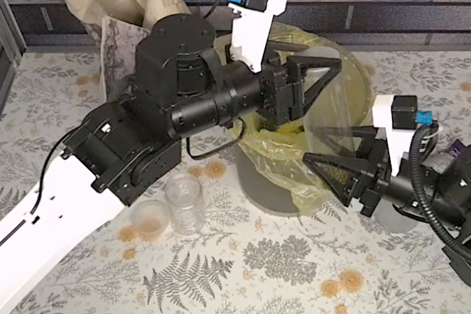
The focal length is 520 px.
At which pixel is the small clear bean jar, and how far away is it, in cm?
(188, 214), 93.9 cm
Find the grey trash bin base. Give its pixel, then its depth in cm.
(275, 194), 71.9 cm
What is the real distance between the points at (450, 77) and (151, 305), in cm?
81.6
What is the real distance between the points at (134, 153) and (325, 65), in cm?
22.9
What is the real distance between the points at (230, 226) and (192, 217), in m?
0.07
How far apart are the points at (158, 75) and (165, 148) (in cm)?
6.9
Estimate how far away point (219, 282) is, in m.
0.89
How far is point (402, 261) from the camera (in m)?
0.91
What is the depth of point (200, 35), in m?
0.45
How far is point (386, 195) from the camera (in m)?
0.62
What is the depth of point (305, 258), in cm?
91.3
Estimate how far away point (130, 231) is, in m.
0.94
